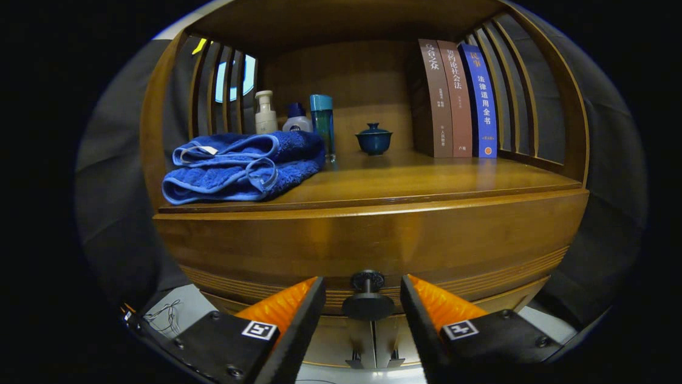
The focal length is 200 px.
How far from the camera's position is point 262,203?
0.155 m

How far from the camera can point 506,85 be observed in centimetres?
20.3

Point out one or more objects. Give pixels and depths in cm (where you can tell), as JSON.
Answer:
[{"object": "teal tumbler", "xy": [323, 123], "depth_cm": 33.1}, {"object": "folded blue towel", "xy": [244, 166]}, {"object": "lidded teal cup", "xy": [373, 138], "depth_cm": 34.3}, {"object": "drawer knob", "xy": [368, 291]}, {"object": "pump bottle", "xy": [266, 113], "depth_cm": 34.3}, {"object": "small white bottle", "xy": [297, 120], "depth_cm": 35.9}]

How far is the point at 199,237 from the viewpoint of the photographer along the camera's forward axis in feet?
0.513

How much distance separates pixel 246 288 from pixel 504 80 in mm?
516

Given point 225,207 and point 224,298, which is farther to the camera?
point 224,298

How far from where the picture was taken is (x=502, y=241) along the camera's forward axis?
118mm

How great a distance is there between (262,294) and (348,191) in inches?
5.74

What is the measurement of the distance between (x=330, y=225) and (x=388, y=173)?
11.1 centimetres

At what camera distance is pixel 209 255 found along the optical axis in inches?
6.36

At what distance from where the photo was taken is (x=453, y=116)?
0.882ft

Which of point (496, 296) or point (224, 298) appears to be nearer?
point (496, 296)

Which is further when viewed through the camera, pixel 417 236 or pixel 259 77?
pixel 259 77

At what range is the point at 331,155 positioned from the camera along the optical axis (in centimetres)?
36.0

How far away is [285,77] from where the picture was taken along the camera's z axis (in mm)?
426

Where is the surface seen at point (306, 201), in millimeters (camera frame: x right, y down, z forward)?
(-26, 8, 149)

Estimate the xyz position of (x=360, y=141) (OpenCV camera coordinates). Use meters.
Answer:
(0.035, -0.108, 0.361)

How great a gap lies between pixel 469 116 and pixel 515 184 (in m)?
0.198
